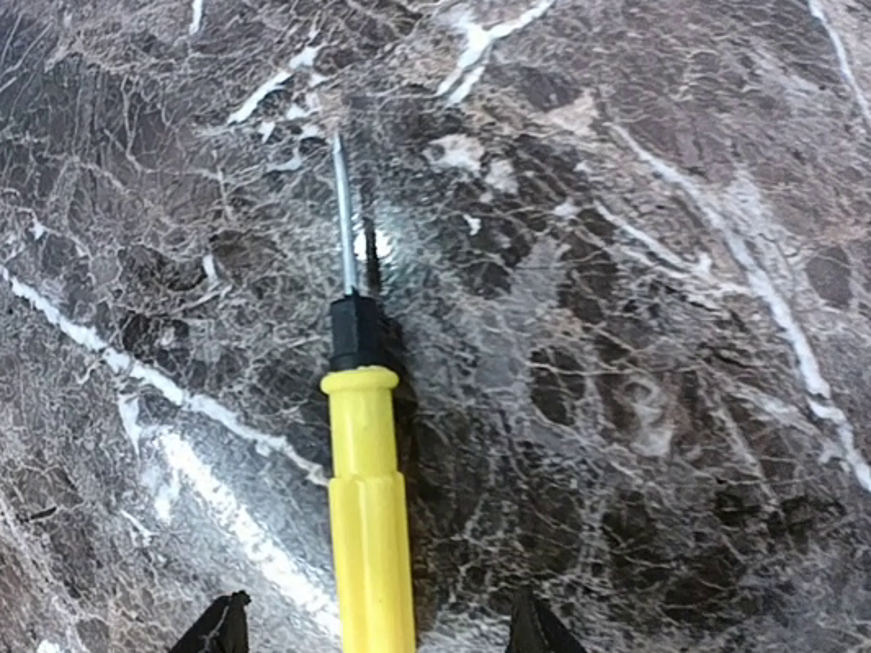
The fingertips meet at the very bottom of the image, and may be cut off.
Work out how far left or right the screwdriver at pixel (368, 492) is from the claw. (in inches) 0.1 to the left
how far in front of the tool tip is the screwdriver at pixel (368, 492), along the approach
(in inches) 1.5
